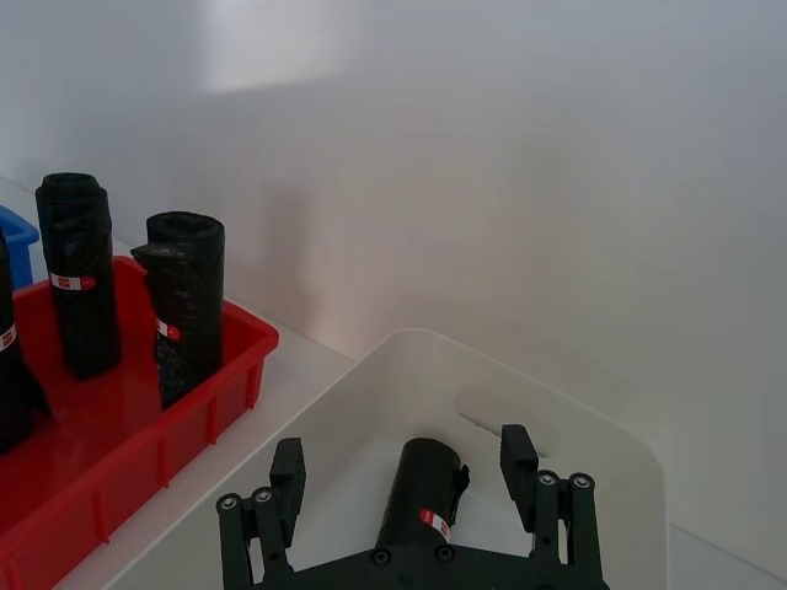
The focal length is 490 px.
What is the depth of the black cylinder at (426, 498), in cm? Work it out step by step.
Real size ≈ 4.8 cm
Edges: (392, 489), (457, 507)
Size in pixels = √((457 - 392)² + (507 - 489)²) = 67 px
Depth = focal length × real size / size in pixels = 490 × 4.8 / 67 = 35.1 cm
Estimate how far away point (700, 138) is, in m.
0.297
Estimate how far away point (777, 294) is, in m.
0.309
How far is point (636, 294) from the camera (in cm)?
34.9
